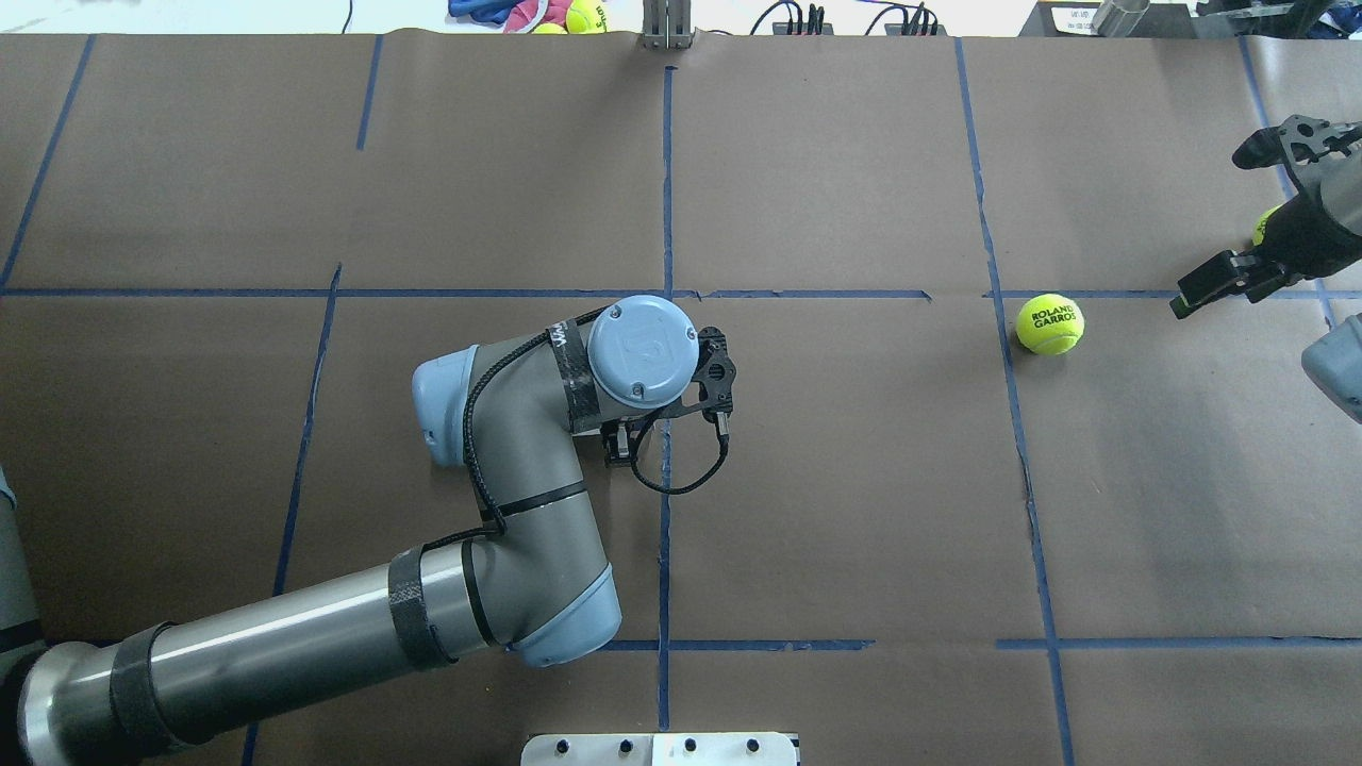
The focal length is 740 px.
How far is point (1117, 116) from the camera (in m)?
0.991
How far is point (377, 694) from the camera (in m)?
0.735
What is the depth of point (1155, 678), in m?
0.751
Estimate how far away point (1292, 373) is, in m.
0.865
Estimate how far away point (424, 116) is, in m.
0.984
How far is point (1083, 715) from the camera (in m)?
0.738
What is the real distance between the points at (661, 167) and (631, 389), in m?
0.548
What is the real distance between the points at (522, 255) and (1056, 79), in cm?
76.1
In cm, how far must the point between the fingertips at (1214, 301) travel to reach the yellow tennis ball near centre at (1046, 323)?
16.2
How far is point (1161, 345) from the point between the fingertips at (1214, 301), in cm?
10.9
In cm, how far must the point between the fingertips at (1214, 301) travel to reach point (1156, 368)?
10.9
